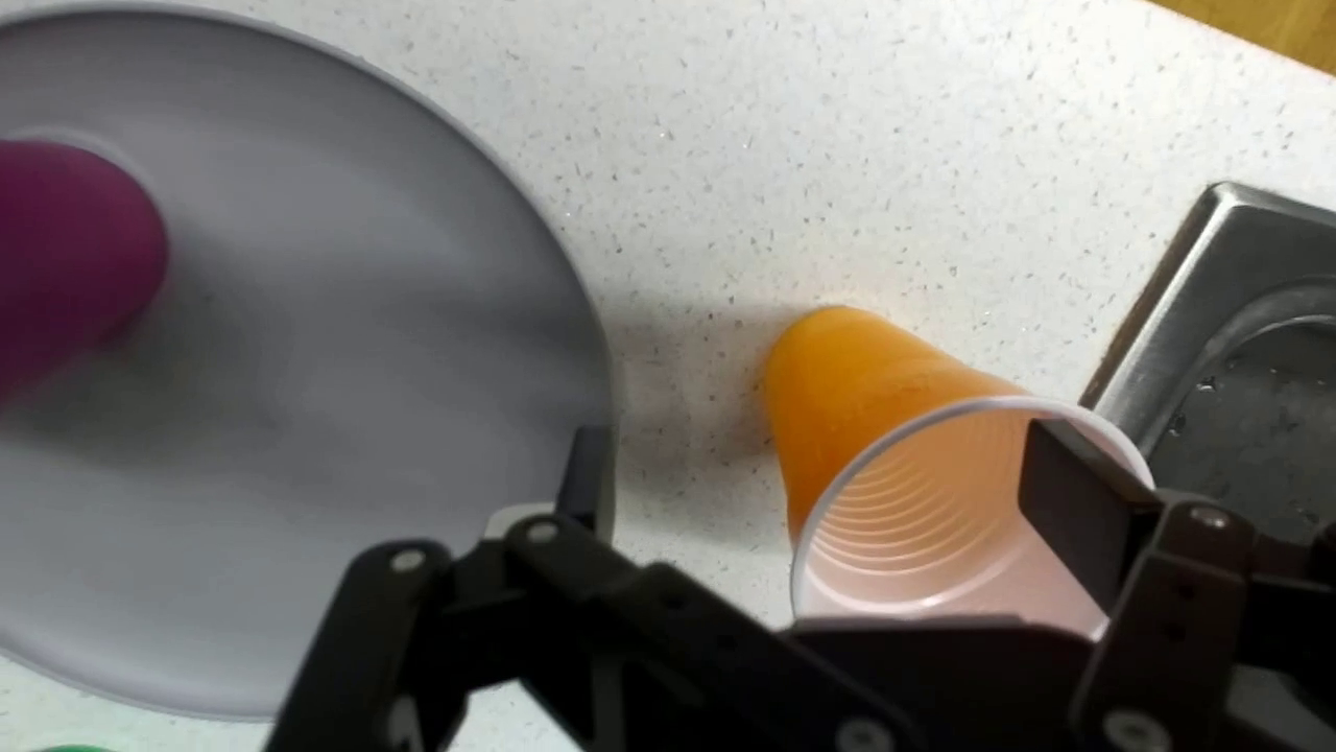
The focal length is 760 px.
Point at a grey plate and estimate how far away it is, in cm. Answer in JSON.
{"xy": [346, 393], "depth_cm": 27.4}
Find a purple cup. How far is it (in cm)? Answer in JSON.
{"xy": [80, 222], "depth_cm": 20.5}
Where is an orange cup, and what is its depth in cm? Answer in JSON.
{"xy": [898, 424], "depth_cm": 17.5}
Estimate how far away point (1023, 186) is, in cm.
27.4
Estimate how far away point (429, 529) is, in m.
0.297
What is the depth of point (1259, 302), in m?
0.303
